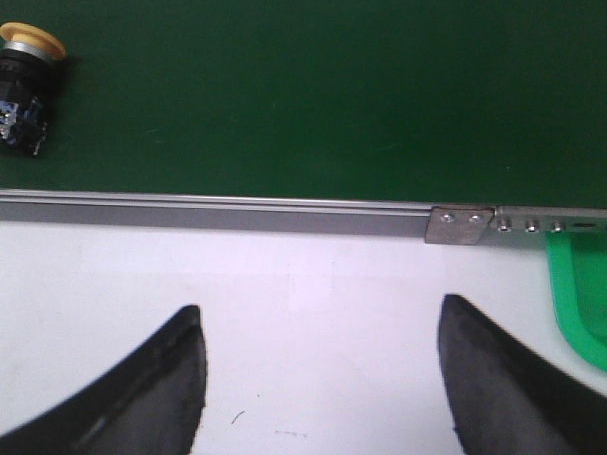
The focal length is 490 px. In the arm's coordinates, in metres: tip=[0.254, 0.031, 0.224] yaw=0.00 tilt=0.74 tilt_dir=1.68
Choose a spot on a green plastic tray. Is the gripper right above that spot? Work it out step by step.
Green plastic tray: pixel (594, 267)
Spot straight below the gripper: (365, 377)
Offset right in the image: about 0.152 m
Offset up in the image: about 0.064 m
Image right, in the arm's axes = (cos(yaw), sin(yaw)) = (cos(0.00), sin(0.00)) = (1.000, 0.000)
Image up, in the arm's axes = (-sin(yaw), cos(yaw)) = (0.000, 1.000)
Move = offset right * image right + offset up * image up = 0.152 * (1.000, 0.000) + 0.064 * (0.000, 1.000) = (0.152, 0.064) m
Goal = tip + move = (0.254, 0.031) + (0.152, 0.064) = (0.406, 0.095) m
Distance to move = sqrt(0.152^2 + 0.064^2) = 0.165 m
Lined up (within 0.02 m)? 0.165 >= 0.02, so no
